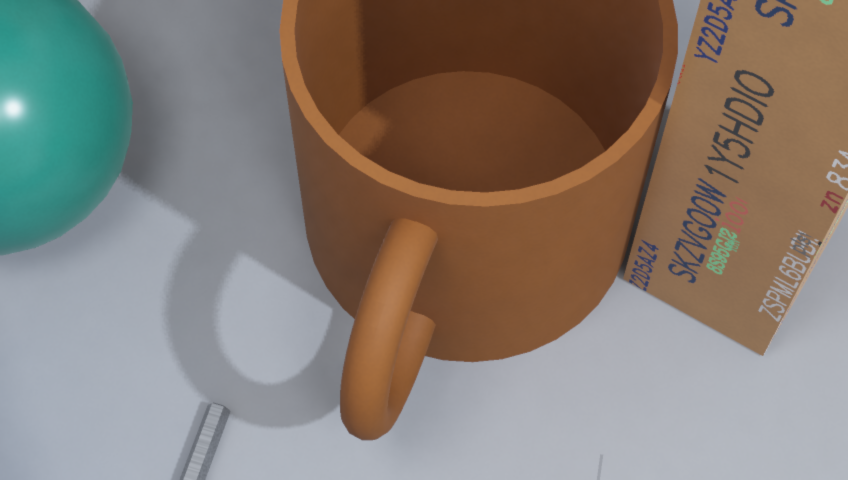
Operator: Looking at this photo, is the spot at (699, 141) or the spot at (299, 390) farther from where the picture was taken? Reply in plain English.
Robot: Of the spot at (699, 141) and the spot at (299, 390), the one sitting further away is the spot at (299, 390).
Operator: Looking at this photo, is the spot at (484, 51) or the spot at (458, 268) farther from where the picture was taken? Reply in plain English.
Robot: Of the spot at (484, 51) and the spot at (458, 268), the one sitting further away is the spot at (484, 51).
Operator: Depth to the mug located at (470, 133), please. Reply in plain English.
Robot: From the look of it, the mug located at (470, 133) is 42.1cm from the camera.
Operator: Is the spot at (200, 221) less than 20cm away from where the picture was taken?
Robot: no
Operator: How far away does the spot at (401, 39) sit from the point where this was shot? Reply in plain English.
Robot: From the lens, the spot at (401, 39) is about 40.7cm away.
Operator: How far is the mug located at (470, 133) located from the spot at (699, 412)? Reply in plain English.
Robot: The spot at (699, 412) lies at a distance from the mug located at (470, 133) of about 9.0cm.
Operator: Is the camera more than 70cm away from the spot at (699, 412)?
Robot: no
